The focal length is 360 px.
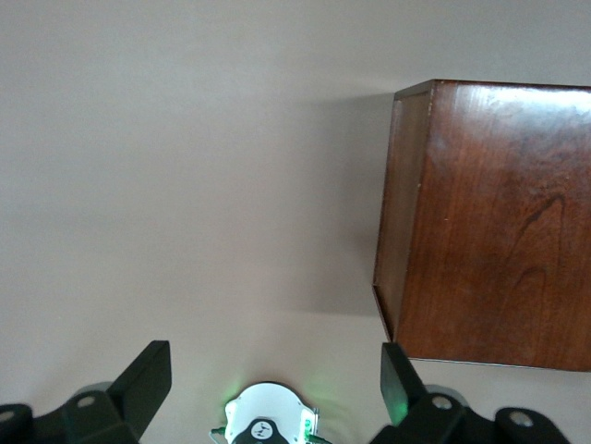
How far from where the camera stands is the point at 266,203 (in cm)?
64.3

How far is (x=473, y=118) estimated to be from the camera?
38.3 centimetres

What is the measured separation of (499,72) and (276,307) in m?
0.56

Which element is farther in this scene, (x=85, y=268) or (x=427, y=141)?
(x=85, y=268)

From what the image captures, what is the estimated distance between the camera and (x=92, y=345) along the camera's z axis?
2.467ft

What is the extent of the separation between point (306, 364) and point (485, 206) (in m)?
0.49

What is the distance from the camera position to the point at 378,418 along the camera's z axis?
0.76m

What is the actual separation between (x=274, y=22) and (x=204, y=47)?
12.0 centimetres

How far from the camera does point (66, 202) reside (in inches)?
26.22

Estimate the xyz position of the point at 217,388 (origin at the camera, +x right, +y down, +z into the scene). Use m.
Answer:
(-0.173, 0.349, 0.763)

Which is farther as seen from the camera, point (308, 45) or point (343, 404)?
point (343, 404)

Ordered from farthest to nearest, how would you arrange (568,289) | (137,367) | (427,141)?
(568,289) > (427,141) > (137,367)

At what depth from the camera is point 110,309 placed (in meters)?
0.72

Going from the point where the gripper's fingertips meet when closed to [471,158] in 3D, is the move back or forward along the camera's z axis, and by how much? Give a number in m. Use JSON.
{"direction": "forward", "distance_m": 0.230}

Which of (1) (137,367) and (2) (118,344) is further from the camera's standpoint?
(2) (118,344)

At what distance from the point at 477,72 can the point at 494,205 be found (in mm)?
274

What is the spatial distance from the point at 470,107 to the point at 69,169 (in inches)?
25.96

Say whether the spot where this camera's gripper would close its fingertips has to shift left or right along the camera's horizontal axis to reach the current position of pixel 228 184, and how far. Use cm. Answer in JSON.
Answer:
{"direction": "left", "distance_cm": 11.4}

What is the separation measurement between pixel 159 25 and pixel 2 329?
700 mm

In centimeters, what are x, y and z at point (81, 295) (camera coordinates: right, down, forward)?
(-43.9, 14.1, 72.0)

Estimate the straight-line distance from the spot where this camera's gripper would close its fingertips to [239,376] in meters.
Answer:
0.65

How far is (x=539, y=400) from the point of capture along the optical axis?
28.36 inches

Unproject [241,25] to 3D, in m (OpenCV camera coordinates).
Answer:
(-0.090, -0.318, 0.564)

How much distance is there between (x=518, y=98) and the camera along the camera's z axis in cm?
37.4

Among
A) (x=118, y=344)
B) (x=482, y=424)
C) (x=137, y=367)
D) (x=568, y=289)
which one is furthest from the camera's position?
(x=118, y=344)

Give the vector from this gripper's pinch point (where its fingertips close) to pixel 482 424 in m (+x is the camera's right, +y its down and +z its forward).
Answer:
(0.063, -0.006, -0.063)

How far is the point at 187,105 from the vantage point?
0.60m
